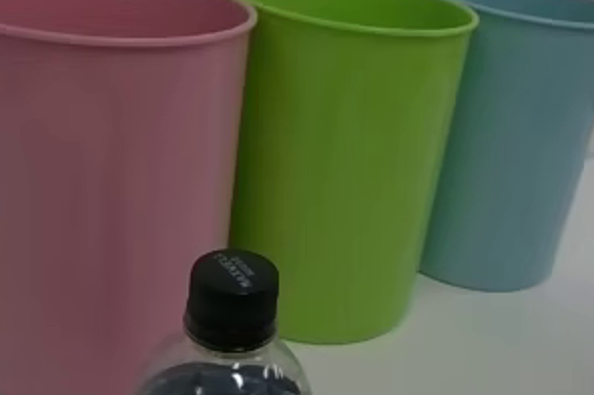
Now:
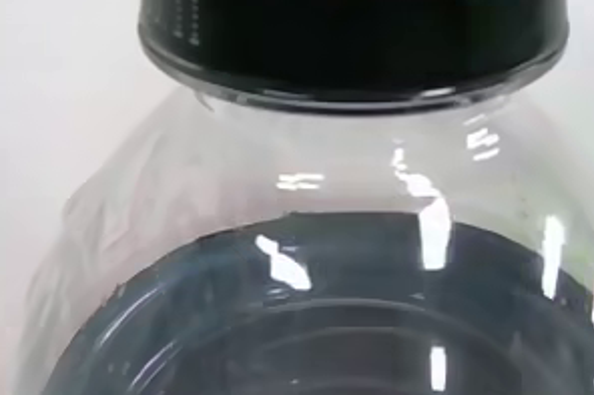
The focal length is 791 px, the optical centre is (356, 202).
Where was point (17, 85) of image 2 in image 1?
out of view
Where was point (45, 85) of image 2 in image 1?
out of view
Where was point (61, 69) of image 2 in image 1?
out of view
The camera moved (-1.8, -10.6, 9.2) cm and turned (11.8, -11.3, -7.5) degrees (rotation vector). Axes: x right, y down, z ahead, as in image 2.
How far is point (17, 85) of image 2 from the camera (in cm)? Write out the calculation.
Match in image 1: out of view, so can't triangulate
Depth by eye ≈ 37.6 cm
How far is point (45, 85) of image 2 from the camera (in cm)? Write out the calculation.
Match in image 1: out of view, so can't triangulate
Depth by eye ≈ 38.0 cm
